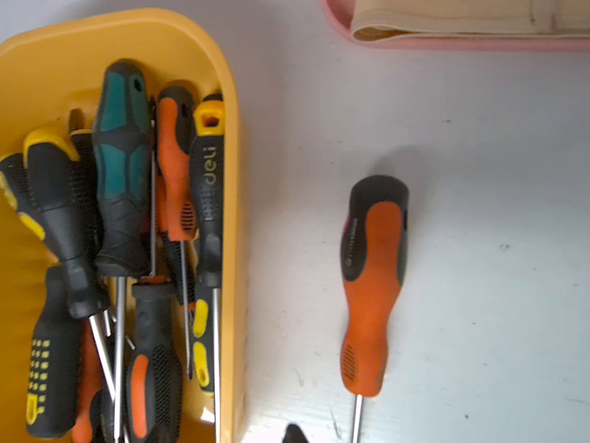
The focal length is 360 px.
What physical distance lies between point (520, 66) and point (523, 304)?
10.5 centimetres

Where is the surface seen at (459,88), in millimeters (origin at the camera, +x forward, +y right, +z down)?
(204, 78, -61)

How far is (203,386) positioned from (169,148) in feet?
0.41

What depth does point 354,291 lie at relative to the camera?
18.2cm

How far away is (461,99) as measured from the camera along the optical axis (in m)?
0.20

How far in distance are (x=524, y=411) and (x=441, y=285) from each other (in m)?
0.07

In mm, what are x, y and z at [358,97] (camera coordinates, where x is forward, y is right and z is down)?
(209, 32, -62)

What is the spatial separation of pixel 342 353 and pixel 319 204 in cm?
7.4

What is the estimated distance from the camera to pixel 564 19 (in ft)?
0.63

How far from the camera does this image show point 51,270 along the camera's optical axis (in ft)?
0.63

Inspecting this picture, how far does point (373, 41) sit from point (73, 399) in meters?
0.24

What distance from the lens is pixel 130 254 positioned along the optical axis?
179 millimetres

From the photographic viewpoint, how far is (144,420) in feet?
0.58

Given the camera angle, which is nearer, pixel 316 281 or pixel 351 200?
pixel 351 200

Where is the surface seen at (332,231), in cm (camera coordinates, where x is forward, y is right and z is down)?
(20.8, 1.8, 0.6)

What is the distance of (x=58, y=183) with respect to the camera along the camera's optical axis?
16.5 cm

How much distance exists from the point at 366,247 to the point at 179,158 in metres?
0.11

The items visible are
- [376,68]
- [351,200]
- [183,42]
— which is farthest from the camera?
[376,68]

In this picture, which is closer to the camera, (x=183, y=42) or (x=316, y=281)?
(x=183, y=42)

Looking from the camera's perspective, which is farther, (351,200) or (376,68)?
(376,68)

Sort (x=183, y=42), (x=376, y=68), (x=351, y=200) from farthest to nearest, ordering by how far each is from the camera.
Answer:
1. (x=376, y=68)
2. (x=351, y=200)
3. (x=183, y=42)

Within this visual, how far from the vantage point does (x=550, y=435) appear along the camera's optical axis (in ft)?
0.64

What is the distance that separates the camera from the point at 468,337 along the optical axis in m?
0.20
